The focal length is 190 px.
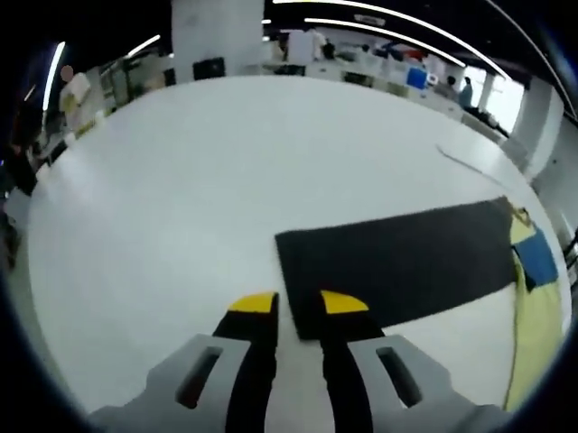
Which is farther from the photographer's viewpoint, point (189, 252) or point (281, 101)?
point (281, 101)

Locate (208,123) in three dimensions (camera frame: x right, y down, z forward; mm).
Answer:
(-203, -208, 374)

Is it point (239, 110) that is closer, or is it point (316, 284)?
point (316, 284)

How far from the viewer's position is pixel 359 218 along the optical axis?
0.187 meters

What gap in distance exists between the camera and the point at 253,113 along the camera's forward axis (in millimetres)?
397

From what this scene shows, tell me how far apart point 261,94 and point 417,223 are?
574 millimetres

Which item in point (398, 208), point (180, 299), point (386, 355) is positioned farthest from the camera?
point (398, 208)

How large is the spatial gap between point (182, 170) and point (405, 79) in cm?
241.5

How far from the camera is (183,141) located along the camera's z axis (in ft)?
1.055

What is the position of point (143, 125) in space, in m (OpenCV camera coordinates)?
(-0.516, -0.295, 0.441)

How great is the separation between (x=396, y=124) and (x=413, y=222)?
0.341 m

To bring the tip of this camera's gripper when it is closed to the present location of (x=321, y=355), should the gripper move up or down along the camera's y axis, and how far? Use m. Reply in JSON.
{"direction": "down", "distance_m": 0.045}

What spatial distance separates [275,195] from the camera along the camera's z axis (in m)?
0.214

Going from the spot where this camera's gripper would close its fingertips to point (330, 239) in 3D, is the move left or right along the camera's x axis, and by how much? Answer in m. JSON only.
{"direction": "right", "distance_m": 0.033}

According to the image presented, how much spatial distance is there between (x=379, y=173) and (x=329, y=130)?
14.2 centimetres

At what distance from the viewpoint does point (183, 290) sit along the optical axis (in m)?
0.129

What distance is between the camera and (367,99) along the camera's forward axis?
53.8 cm

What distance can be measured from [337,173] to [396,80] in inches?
89.33

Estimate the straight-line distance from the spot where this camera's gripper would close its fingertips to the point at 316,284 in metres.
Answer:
0.023

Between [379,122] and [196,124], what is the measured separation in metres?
0.433

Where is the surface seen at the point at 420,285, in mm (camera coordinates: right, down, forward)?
(107, 63, 133)

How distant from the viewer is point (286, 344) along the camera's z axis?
0.351 feet

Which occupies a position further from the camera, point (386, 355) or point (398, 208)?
point (398, 208)

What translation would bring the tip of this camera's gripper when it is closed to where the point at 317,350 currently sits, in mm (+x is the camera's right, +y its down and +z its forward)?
(17, 41, -20)

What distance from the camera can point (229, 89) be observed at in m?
0.598

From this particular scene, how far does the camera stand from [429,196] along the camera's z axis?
0.214 metres

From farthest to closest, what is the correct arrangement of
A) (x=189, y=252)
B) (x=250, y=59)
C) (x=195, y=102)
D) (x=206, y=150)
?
(x=250, y=59) → (x=195, y=102) → (x=206, y=150) → (x=189, y=252)
